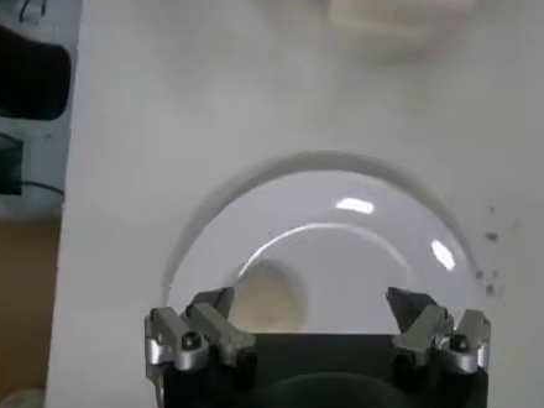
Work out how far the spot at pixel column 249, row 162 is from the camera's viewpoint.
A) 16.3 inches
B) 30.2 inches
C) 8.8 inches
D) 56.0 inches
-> A)
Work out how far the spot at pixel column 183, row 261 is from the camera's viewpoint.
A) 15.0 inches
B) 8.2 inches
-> A)
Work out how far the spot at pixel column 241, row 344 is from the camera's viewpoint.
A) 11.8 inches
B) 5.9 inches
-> B)
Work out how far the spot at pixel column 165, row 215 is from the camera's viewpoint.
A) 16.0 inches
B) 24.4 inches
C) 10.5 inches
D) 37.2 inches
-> A)
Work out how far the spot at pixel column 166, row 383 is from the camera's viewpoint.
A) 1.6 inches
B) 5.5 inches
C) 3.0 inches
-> B)
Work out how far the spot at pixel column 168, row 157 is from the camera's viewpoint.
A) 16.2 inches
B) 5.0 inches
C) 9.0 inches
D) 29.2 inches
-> A)
